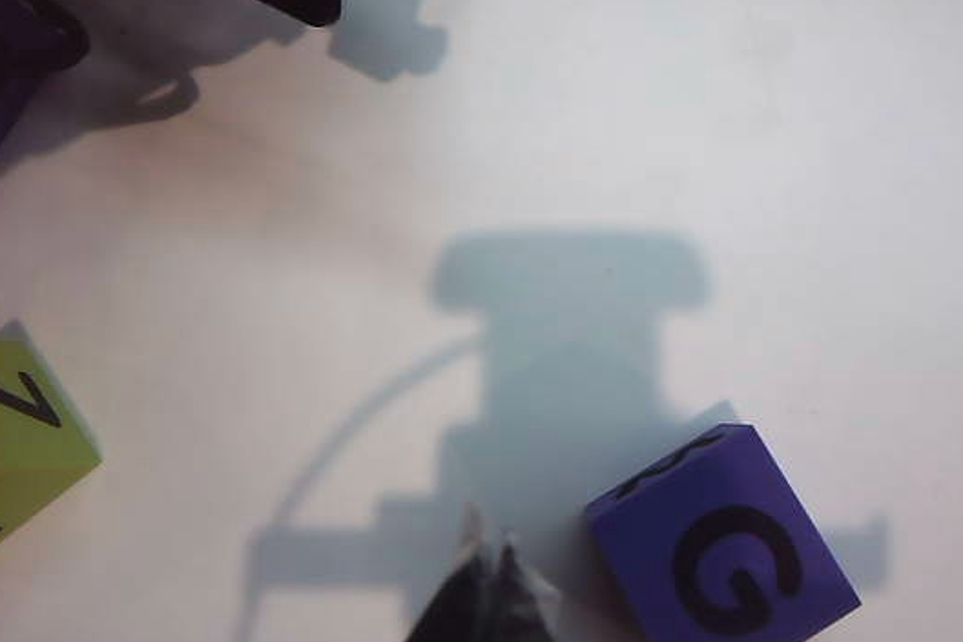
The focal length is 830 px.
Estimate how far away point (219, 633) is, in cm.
25.5
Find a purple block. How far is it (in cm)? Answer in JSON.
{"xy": [730, 577], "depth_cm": 20.9}
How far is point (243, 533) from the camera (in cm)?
26.1
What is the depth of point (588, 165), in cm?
28.6
